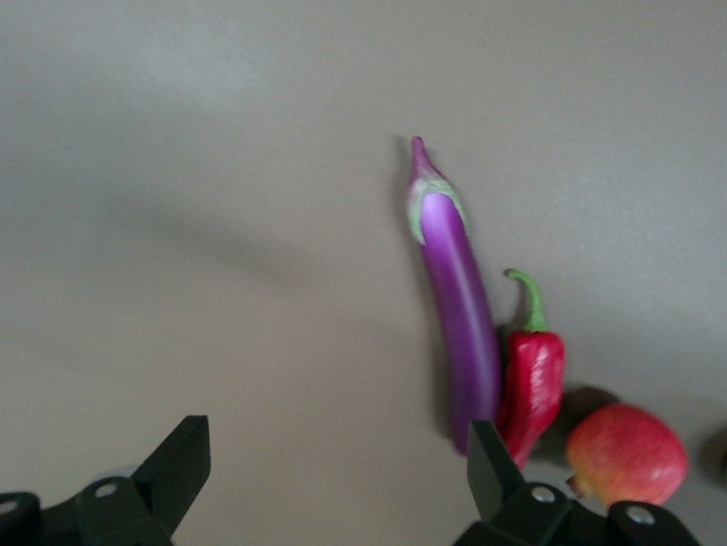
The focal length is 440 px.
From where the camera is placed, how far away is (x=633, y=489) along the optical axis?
315 mm

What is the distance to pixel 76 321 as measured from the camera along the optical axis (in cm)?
37.0

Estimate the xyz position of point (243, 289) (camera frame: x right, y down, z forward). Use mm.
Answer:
(-100, 9, 357)

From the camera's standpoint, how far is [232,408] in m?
0.382

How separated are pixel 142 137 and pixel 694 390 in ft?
1.589

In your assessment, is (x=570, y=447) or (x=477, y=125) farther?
(x=570, y=447)

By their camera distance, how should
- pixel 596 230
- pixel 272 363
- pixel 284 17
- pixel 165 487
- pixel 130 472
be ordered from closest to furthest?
pixel 165 487
pixel 284 17
pixel 596 230
pixel 272 363
pixel 130 472

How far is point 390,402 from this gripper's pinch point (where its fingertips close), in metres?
0.216

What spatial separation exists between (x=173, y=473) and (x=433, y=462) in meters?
0.305

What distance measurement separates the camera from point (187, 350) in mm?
371

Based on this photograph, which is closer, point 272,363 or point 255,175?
point 255,175

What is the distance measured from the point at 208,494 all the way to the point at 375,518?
0.155 metres

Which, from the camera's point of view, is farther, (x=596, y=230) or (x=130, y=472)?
(x=130, y=472)

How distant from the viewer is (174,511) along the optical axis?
12.5 centimetres

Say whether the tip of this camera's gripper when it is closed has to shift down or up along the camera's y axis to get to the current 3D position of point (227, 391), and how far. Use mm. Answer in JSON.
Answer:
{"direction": "down", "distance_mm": 36}

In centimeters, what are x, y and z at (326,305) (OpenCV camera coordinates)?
(-3.3, 2.2, 35.7)

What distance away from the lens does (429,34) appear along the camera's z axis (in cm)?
30.9

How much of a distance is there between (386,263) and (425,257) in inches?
1.59

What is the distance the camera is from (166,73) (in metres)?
0.322

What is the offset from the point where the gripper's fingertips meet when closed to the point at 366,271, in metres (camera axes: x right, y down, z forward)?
(0.010, -0.067, 0.185)

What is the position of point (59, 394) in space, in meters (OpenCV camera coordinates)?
(-0.272, 0.103, 0.386)

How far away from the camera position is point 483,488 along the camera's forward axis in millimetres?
130

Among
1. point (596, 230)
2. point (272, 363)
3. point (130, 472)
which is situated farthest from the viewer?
point (130, 472)

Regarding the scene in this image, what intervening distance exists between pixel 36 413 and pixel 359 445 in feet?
0.954

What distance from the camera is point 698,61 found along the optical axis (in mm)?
305

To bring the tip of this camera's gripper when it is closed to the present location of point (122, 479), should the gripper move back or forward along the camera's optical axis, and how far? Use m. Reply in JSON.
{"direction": "back", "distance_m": 0.055}

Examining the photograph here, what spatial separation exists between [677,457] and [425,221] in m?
0.251
